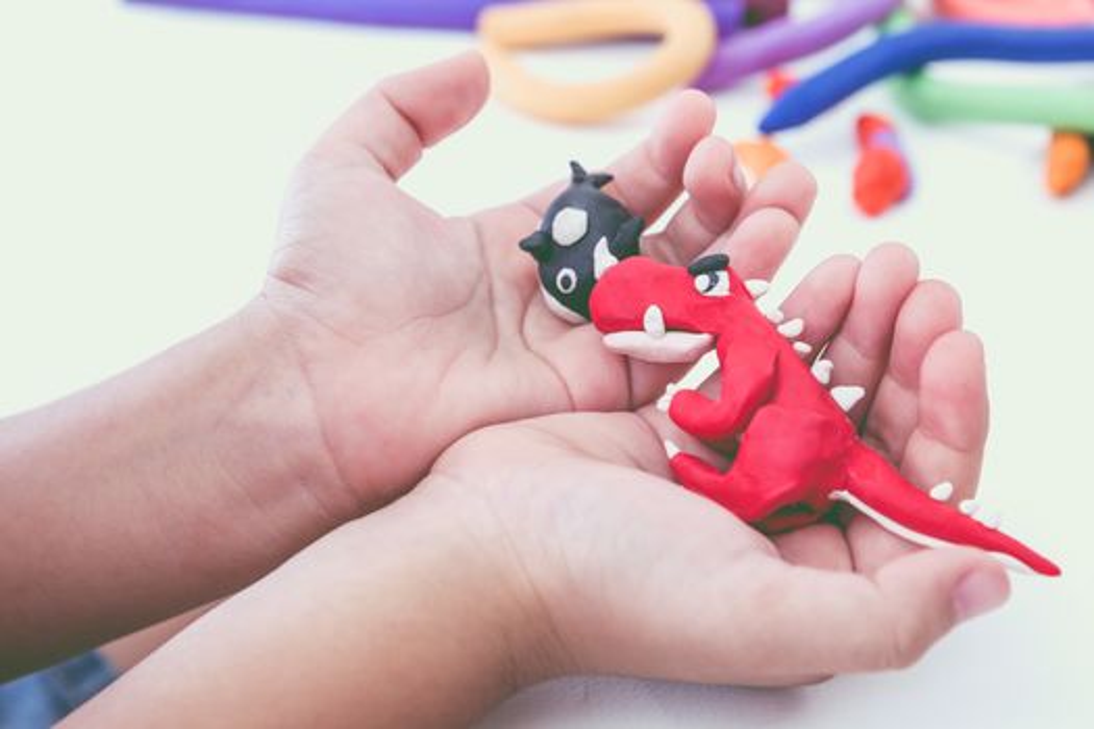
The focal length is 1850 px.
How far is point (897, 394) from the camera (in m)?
0.35
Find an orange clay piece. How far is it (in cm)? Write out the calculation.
Position in the image: (1067, 163)
Edge pixels: (1061, 196), (1072, 132)
Size in pixels = √((1072 - 1061)² + (196 - 132)²) = 65 px
Real size ≈ 1.7 cm
Distance from the camera = focal length × real size / size in pixels = 1850 × 1.7 / 65 = 48.4 cm
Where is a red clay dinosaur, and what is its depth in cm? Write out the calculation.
Position in the image: (772, 411)
Edge pixels: (605, 273), (1055, 573)
Size in pixels = √((1055 - 605)² + (573 - 273)²) = 541 px
Real size ≈ 9.9 cm
Distance from the camera = focal length × real size / size in pixels = 1850 × 9.9 / 541 = 33.9 cm
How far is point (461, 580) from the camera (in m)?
0.32
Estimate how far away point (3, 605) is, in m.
0.34
